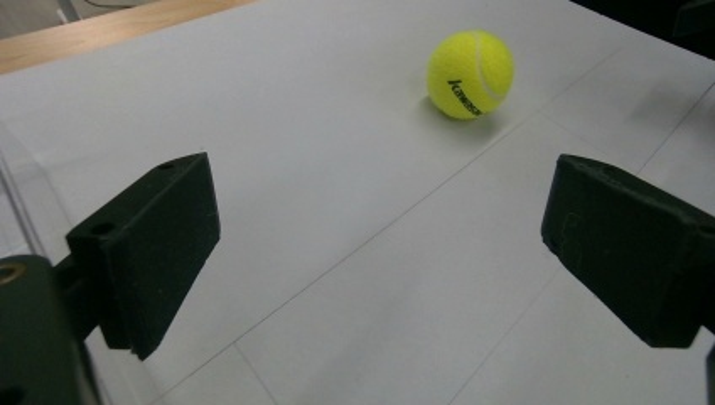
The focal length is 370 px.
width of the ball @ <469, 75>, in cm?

Roughly 6.3cm

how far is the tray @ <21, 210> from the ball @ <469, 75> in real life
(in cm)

Roughly 30.1cm

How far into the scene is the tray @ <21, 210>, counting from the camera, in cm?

Roughly 21.7cm

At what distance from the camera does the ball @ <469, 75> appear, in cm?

Roughly 26.3cm

